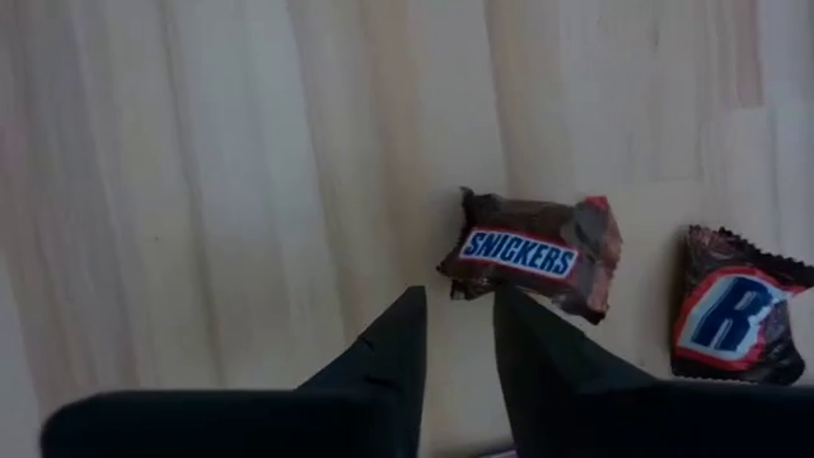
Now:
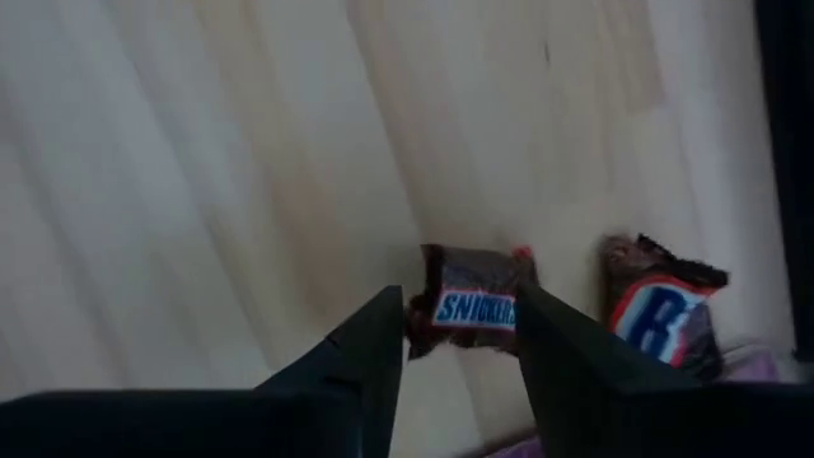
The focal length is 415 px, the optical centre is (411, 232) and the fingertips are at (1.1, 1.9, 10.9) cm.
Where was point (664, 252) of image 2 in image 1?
[748, 246]
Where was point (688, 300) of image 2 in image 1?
[773, 295]
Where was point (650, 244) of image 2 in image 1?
[732, 238]
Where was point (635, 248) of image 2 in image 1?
[716, 239]
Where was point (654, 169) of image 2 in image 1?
[742, 167]
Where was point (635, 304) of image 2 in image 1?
[714, 292]
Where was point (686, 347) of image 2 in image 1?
[765, 342]
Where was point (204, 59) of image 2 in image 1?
out of view
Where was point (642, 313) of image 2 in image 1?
[722, 301]
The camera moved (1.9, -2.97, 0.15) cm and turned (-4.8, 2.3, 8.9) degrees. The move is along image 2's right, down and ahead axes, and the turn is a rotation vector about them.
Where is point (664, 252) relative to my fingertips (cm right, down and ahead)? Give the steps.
Match in image 1: (748, 246)
Lens distortion: small
Corrected for the turn = (748, 246) rotated by (4.8, -2.3, -8.9) degrees = (719, 162)
Shift in y = 162 − 252 = -90 px
Pixels from centre = 162 − 232 = -70 px
Depth = (focal length × move down − pixels from centre × move ahead) ÷ shift = (415 × (-2.97) − (-70) × 0.15) ÷ (-90) = (-1232.55 − (-10.5)) ÷ (-90) = -1222.05 ÷ (-90) = 13.6 cm
Right of the camera = (x − centre x) × depth ÷ focal length = (664 − 411) × 13.6 ÷ 415 = 8.3 cm
Down from the camera = (y − centre y) × depth ÷ focal length = (252 − 232) × 13.6 ÷ 415 = 0.7 cm
From the fingertips = (right, down, depth) − fingertips = (8.3, 0.7, 13.6) − (1.1, 1.9, 10.9) = (7.2, -1.2, 2.7) cm
Would the fingertips close on that exact spot? no
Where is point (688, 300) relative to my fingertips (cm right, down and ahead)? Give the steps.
Match in image 1: (773, 295)
Lens distortion: small
Corrected for the turn = (773, 295) rotated by (4.8, -2.3, -8.9) degrees = (746, 205)
Shift in y = 205 − 300 = -95 px
Pixels from centre = 205 − 232 = -27 px
Depth = (focal length × move down − pixels from centre × move ahead) ÷ shift = (415 × (-2.97) − (-27) × 0.15) ÷ (-95) = (-1232.55 − (-4.05)) ÷ (-95) = -1228.5 ÷ (-95) = 12.9 cm
Right of the camera = (x − centre x) × depth ÷ focal length = (688 − 411) × 12.9 ÷ 415 = 8.6 cm
Down from the camera = (y − centre y) × depth ÷ focal length = (300 − 232) × 12.9 ÷ 415 = 2.1 cm
From the fingertips = (right, down, depth) − fingertips = (8.6, 2.1, 12.9) − (1.1, 1.9, 10.9) = (7.5, 0.2, 2.0) cm
Would the fingertips close on that exact spot? no
